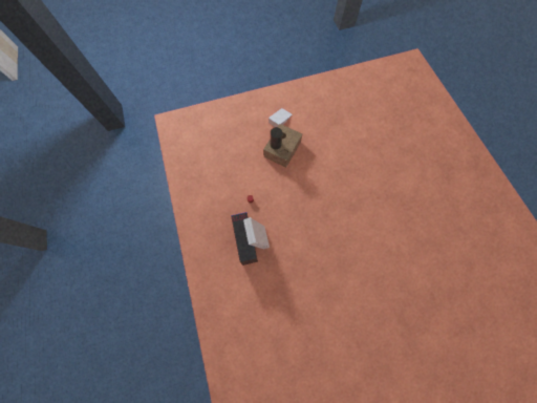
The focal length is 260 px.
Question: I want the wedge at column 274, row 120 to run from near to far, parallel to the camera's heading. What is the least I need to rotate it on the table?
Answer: 38 deg.

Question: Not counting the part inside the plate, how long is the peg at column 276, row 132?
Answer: 2.6 in.

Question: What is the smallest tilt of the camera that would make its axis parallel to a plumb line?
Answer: 20 deg.

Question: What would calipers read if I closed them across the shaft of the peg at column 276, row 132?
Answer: 1.5 in.

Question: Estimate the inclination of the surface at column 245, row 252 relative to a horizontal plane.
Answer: 0 deg.

